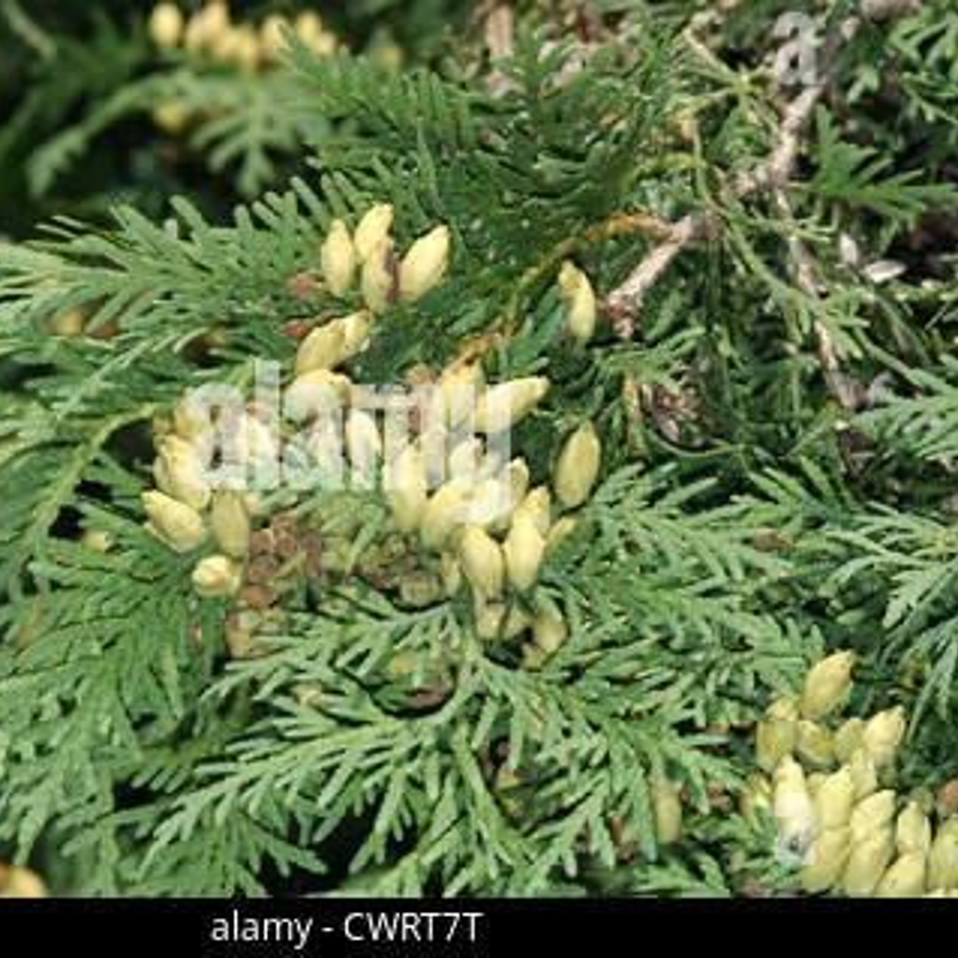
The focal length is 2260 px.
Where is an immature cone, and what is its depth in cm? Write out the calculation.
Position in the image: (578, 466)
Endpoints: (566, 506), (590, 421)
Span in pixels = √((590 − 566)² + (506 − 421)²) = 88 px
Actual span ≈ 1.1 cm
Depth = focal length × actual span ÷ span in pixels = 2260 × 1.1 ÷ 88 = 28.2 cm
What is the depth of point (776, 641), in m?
0.27
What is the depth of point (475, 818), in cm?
26.8
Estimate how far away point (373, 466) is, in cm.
26.2
